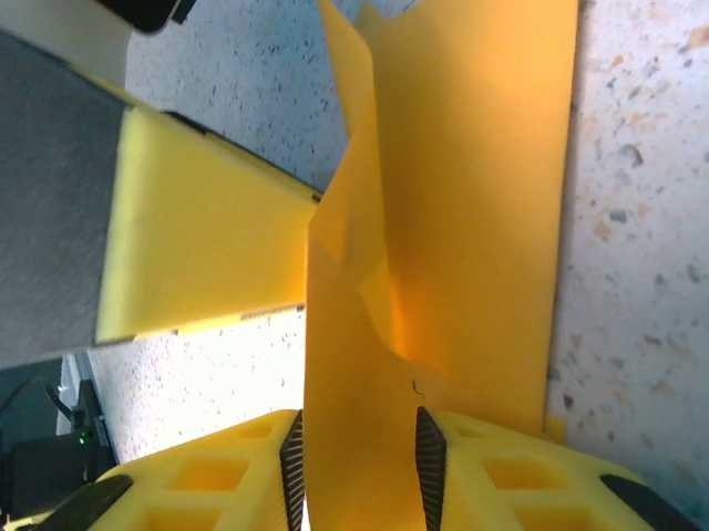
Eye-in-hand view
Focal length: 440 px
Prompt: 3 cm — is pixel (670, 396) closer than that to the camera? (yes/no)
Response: no

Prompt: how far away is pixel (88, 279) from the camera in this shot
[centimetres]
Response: 6.3

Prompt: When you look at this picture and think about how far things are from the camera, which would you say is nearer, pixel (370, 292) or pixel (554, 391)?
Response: pixel (554, 391)

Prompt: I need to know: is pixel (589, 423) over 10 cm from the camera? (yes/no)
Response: no

